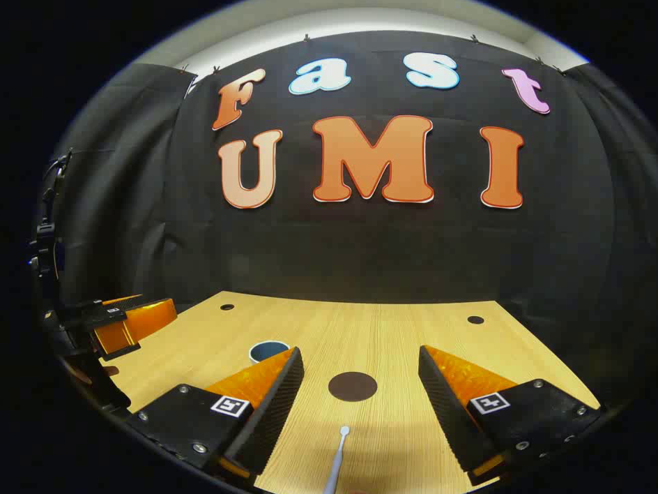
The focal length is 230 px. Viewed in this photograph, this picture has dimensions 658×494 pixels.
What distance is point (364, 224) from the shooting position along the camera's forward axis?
651mm

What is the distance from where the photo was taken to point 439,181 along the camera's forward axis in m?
0.544

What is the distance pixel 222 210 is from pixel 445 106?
0.879 meters

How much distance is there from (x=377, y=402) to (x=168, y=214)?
1040 mm

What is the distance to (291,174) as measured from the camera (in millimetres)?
678

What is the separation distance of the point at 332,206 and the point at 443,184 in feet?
1.095

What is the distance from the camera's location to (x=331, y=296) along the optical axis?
754 millimetres

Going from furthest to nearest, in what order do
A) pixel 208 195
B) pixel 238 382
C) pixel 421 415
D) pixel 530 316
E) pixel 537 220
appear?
pixel 208 195
pixel 530 316
pixel 537 220
pixel 421 415
pixel 238 382

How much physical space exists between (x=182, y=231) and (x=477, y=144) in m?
1.123

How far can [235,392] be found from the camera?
0.083 metres

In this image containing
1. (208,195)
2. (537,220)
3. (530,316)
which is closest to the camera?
(537,220)

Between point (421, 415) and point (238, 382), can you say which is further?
point (421, 415)

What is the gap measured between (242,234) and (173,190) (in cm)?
42.9

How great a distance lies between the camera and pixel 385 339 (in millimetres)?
473

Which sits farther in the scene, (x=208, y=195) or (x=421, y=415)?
(x=208, y=195)

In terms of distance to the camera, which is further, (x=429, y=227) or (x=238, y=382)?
(x=429, y=227)

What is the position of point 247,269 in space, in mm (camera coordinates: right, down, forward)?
(-325, 97, 837)

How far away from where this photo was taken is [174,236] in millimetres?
796

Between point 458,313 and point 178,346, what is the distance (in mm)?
796

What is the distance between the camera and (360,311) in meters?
0.650

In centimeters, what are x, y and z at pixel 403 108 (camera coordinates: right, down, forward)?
(20.2, -46.9, 51.2)

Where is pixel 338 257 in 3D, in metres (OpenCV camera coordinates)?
(0.029, 0.036, 0.707)

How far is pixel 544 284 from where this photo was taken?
49.0 cm
